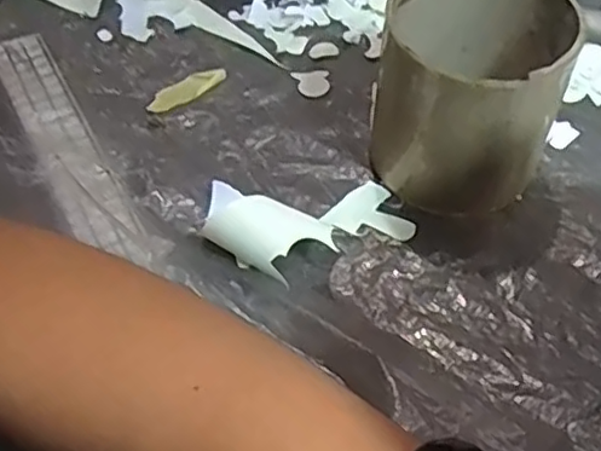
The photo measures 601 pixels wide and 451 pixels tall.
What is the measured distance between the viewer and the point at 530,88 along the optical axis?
307 mm

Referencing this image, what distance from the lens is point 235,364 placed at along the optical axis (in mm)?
229

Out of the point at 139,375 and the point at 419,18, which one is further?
the point at 419,18

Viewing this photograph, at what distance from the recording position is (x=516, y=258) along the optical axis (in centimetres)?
34.7

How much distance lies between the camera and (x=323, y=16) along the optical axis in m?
0.475

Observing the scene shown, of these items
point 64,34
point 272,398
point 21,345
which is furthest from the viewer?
point 64,34

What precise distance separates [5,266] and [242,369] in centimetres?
10.0

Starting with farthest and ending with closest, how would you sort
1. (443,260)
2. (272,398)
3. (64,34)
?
(64,34) > (443,260) > (272,398)

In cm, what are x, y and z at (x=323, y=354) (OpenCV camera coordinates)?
(1.0, 5.7, 31.8)

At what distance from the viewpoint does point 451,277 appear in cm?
34.0

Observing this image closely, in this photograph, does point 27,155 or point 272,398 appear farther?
point 27,155

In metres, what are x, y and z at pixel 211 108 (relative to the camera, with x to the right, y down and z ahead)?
(-0.049, -0.065, 0.420)

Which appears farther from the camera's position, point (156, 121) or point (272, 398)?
point (156, 121)

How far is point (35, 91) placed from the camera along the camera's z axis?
42.8 centimetres

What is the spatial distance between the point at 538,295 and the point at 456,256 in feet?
0.141

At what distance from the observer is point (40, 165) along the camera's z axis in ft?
1.187

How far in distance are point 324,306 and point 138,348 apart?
4.43 inches

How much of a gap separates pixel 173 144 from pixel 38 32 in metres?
0.144

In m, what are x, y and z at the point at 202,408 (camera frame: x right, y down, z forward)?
(-0.030, 0.056, 0.222)

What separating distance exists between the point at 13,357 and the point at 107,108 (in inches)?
8.15

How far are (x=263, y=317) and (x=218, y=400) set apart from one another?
0.107 meters

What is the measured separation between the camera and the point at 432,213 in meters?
0.365

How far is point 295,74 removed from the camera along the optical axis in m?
0.439
